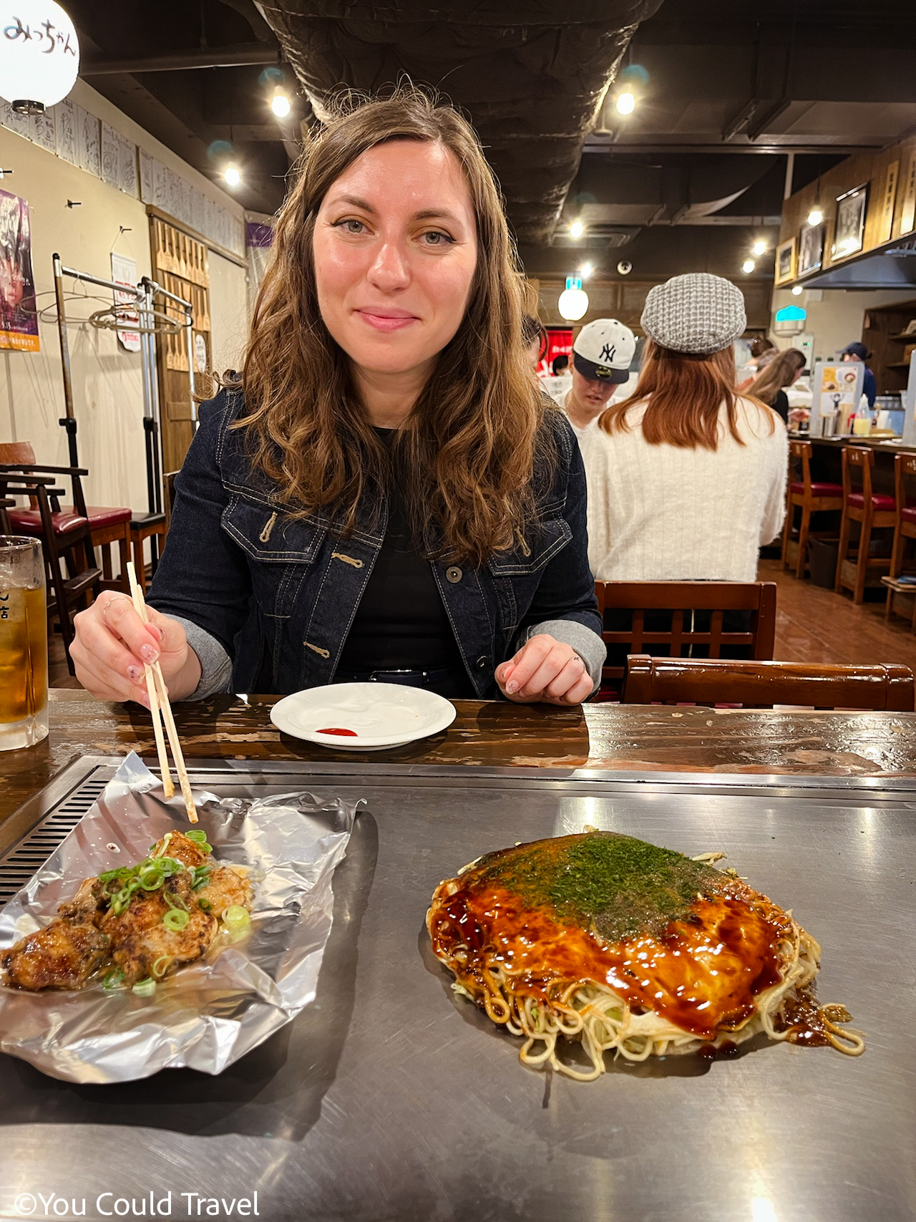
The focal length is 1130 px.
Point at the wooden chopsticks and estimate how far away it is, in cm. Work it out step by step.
Location: (162, 715)
Endpoints: (129, 561), (193, 822)
Apparent size = √((193 - 129)² + (822 - 561)²) = 269 px
Actual size ≈ 19.6 cm
Distance from the camera = focal length × actual size / apparent size = 1130 × 19.6 / 269 = 82.3 cm
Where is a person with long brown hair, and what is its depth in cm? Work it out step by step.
Location: (375, 456)
Endpoints: (331, 681), (444, 109)
Apparent size = √((444 - 331)² + (681 - 109)²) = 583 px
Actual size ≈ 57.9 cm
Distance from the camera = focal length × actual size / apparent size = 1130 × 57.9 / 583 = 112.2 cm
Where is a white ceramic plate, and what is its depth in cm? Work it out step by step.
Location: (363, 715)
Endpoints: (270, 715), (454, 715)
Apparent size = 454 - 270 = 184 px
Actual size ≈ 15.2 cm
Distance from the camera = focal length × actual size / apparent size = 1130 × 15.2 / 184 = 93.3 cm
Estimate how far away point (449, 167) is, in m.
1.051
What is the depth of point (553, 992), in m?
0.626
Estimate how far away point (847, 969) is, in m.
0.652
